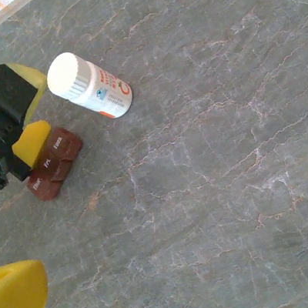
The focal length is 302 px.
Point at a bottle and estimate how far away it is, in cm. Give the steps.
Pixel: (87, 86)
Endpoints: (49, 67), (129, 107)
Size in the image = √((129 - 49)² + (107 - 67)²) = 89 px
True size ≈ 9.0 cm
Distance = focal length × true size / size in the image = 302 × 9.0 / 89 = 30.5 cm
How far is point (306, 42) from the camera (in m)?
0.259
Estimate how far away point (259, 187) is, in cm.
26.0
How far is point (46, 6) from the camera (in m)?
0.449
